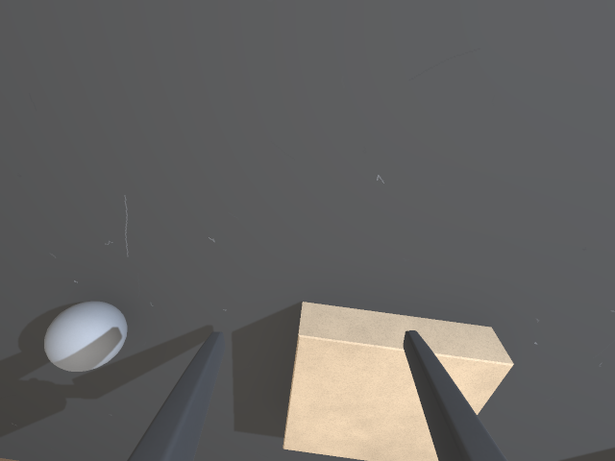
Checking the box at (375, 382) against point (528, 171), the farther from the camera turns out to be the box at (375, 382).
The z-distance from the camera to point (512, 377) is 21 centimeters.
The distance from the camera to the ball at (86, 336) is 17 centimeters.
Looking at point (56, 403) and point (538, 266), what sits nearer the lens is point (538, 266).
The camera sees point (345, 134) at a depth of 14 centimeters.
